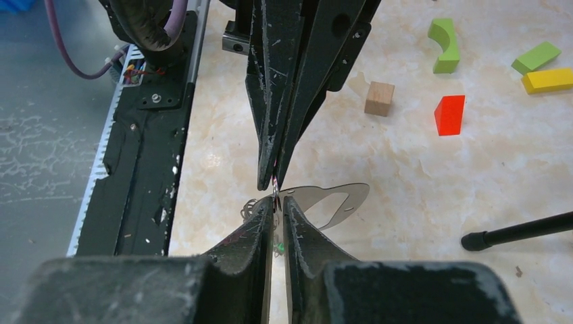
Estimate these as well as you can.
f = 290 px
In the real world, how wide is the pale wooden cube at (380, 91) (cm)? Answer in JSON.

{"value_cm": 2.9}

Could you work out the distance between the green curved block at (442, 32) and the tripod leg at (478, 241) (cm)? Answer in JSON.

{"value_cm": 28.3}

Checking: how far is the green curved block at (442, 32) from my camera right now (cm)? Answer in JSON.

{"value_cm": 39.9}

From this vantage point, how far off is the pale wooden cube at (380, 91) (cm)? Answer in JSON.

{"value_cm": 36.4}

